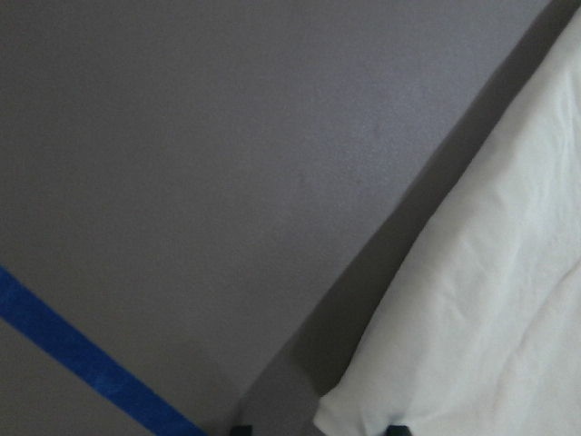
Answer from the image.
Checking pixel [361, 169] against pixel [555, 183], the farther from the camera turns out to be pixel [555, 183].
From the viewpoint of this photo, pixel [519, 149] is 190 millimeters away.
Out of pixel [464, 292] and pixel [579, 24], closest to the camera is pixel [464, 292].
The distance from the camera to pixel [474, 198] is 183 millimeters.
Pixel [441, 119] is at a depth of 188 millimeters.
